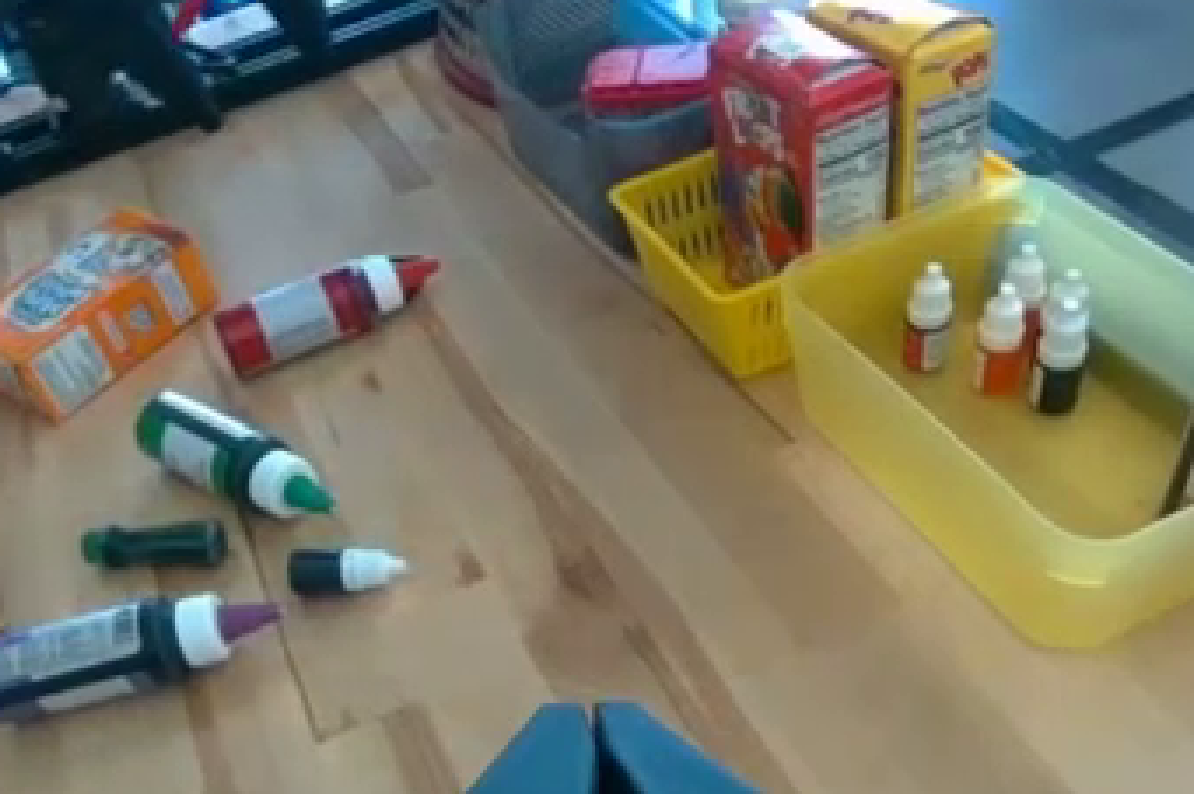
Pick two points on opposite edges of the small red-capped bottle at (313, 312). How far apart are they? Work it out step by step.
Actual span ≈ 11.9 cm
Edge pixels: (224, 349), (435, 264)
Span in pixels = √((435 − 224)² + (349 − 264)²) = 227 px
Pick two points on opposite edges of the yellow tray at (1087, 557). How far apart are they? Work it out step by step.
Actual span ≈ 13.7 cm
Edge pixels: (917, 528), (1182, 263)
Span in pixels = √((1182 − 917)² + (528 − 263)²) = 375 px
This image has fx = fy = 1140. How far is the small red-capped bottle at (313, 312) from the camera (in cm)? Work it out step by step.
Depth = focal length × actual span ÷ span in pixels = 1140 × 11.9 ÷ 227 = 59.8 cm
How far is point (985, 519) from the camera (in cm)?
38.2
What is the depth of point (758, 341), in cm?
49.4
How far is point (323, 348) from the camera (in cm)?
59.5
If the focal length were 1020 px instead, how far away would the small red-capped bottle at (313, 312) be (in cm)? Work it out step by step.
Depth = focal length × actual span ÷ span in pixels = 1020 × 11.9 ÷ 227 = 53.5 cm
